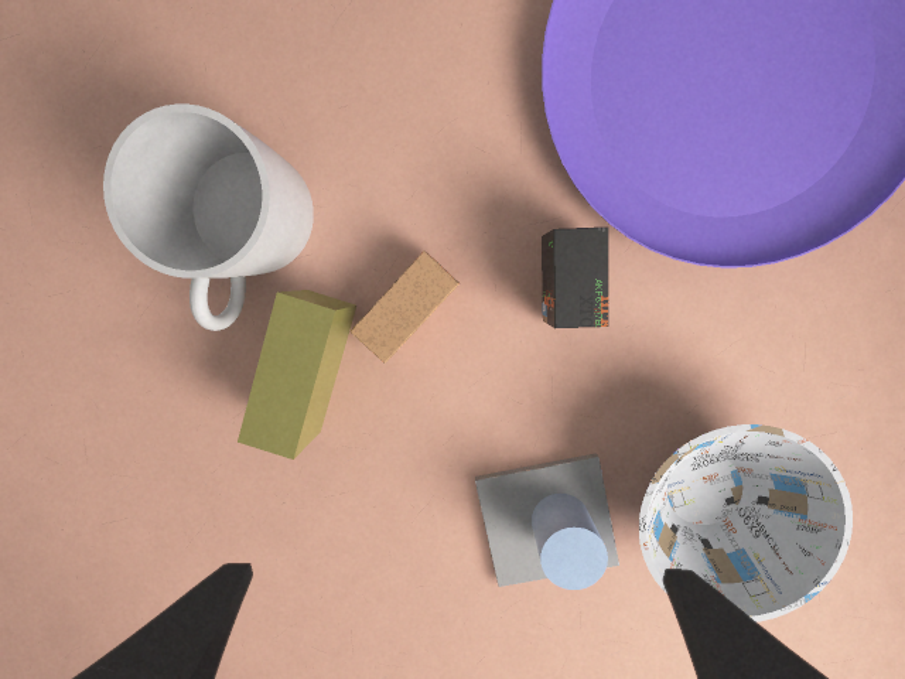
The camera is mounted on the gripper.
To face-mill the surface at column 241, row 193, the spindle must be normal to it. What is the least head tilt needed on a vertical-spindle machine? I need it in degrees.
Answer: Roughly 0 degrees.
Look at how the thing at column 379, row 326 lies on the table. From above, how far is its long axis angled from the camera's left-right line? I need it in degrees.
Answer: Roughly 47 degrees.
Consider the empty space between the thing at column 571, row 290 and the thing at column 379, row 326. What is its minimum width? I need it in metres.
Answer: Roughly 0.061m.
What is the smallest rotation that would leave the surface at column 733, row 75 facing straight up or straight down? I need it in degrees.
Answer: Roughly 0 degrees.
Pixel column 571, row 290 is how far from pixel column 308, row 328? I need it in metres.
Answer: Roughly 0.169m.
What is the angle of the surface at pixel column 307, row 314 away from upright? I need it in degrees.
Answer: Roughly 90 degrees.
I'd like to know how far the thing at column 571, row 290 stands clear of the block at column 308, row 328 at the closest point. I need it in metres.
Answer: Roughly 0.139m.
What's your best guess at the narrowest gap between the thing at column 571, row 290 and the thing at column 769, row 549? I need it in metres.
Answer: Roughly 0.090m.
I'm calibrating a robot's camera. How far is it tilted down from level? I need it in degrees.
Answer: Roughly 83 degrees.
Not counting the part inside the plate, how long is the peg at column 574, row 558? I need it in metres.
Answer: Roughly 0.054m.
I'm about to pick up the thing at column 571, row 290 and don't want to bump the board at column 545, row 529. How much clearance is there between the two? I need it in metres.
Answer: Roughly 0.103m.
